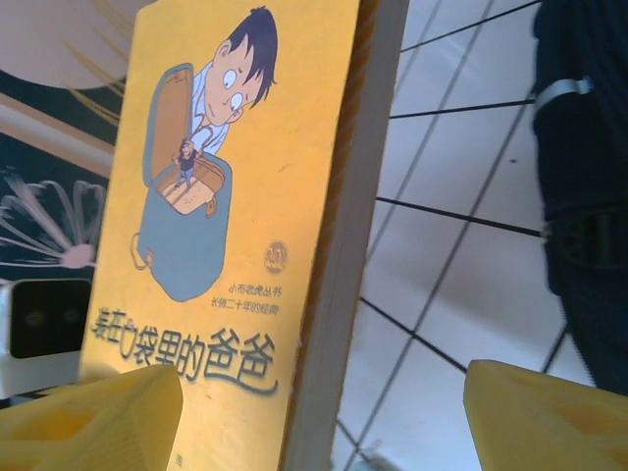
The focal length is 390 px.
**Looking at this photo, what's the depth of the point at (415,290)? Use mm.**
318 mm

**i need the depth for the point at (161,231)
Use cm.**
15.5 cm

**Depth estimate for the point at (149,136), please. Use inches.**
6.7 in

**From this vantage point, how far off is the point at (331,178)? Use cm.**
12.3 cm

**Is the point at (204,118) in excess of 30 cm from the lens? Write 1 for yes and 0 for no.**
0

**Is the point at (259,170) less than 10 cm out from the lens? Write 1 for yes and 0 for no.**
0

